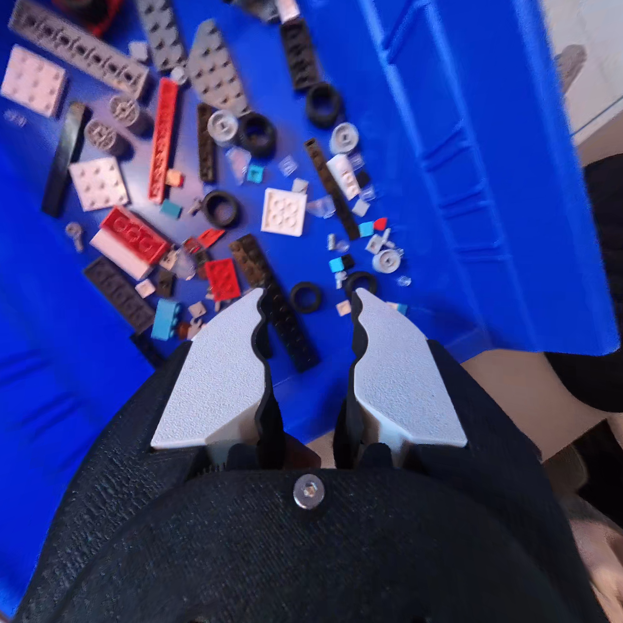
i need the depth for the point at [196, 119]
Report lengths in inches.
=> 6.0 in
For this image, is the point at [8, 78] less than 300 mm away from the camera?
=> Yes
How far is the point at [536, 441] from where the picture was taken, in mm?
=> 218 mm
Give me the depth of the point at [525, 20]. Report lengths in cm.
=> 6.8 cm
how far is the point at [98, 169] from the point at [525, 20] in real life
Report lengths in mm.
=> 191 mm
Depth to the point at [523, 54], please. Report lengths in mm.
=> 71 mm
